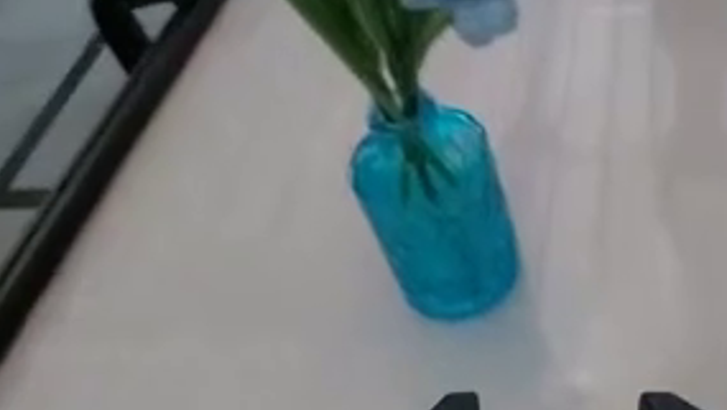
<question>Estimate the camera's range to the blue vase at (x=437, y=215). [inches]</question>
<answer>14.3</answer>
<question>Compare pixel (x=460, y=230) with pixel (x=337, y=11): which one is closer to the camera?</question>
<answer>pixel (x=337, y=11)</answer>
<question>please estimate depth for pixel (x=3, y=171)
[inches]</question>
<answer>89.9</answer>
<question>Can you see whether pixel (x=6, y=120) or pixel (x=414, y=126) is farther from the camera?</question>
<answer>pixel (x=6, y=120)</answer>
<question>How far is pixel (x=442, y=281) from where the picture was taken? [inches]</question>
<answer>15.3</answer>
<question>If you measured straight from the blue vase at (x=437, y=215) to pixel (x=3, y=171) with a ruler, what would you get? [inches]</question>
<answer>84.3</answer>
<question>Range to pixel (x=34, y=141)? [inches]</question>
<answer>92.0</answer>
